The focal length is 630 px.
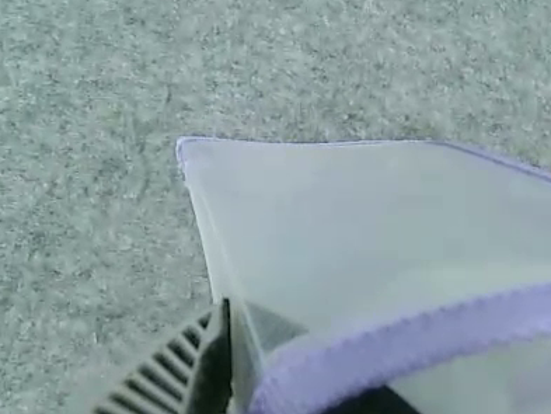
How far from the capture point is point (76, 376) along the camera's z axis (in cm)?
25.3

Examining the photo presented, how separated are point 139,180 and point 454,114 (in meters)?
0.166

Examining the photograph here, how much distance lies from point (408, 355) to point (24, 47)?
10.18 inches

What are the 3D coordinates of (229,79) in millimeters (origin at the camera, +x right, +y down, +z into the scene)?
(-23, -62, 310)

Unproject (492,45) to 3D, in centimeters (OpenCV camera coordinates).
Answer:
(12.0, -8.9, 35.1)

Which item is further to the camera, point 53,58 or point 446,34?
point 446,34

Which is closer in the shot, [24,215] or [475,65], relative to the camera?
[24,215]

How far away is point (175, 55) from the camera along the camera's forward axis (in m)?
0.308

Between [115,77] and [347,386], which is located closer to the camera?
[347,386]

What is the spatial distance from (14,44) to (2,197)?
7.4 cm

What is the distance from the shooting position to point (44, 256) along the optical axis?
0.266 m

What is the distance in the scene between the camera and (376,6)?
0.342 m

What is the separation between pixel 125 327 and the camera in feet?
0.863

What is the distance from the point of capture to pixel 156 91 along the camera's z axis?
300 mm

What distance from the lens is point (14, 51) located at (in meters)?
0.292

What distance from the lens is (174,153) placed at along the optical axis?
29.2 centimetres

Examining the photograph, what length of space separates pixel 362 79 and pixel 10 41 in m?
0.169
